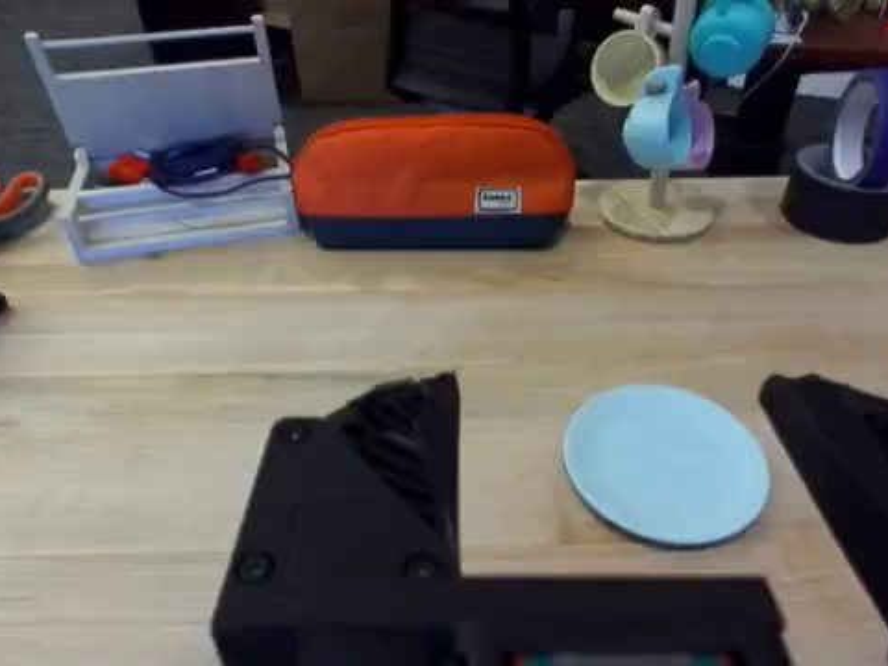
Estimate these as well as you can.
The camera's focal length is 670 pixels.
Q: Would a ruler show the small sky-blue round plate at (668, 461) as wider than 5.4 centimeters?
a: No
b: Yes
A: b
